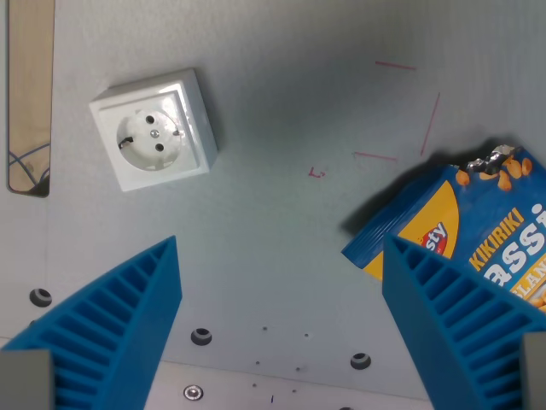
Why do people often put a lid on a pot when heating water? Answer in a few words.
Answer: So it boils faster
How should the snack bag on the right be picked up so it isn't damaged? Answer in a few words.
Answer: Gently, without squeezing hard
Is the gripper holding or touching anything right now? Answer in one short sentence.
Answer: No, its jaws are open with nothing between them.
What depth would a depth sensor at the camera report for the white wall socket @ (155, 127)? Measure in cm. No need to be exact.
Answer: The scene depth at the white wall socket @ (155, 127) is 34 centimetres.
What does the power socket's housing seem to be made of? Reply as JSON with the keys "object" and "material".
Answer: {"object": "power socket housing", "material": "plastic"}
